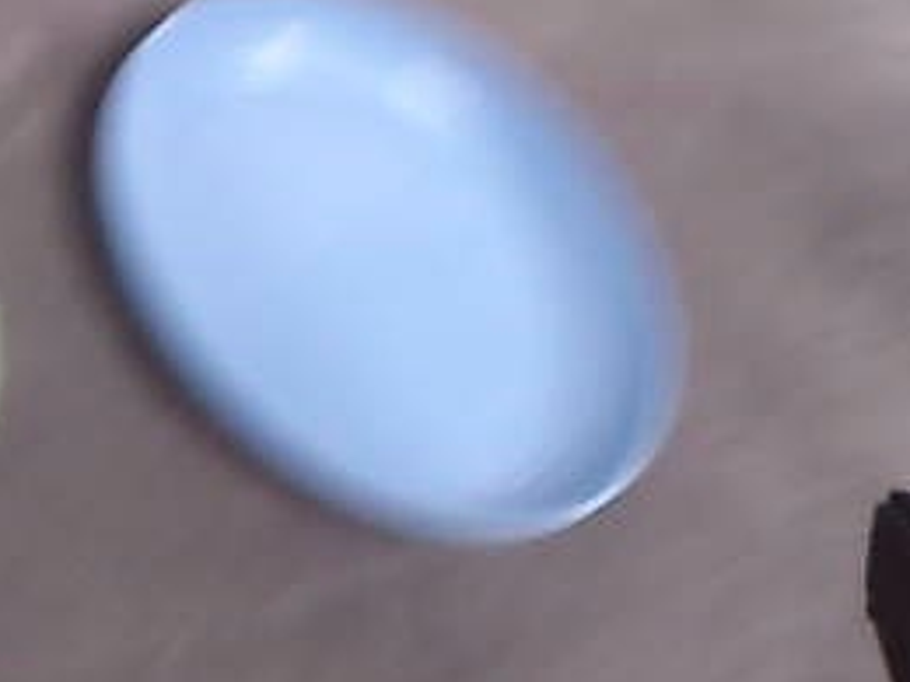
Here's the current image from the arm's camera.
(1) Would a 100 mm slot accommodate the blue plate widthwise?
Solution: No.
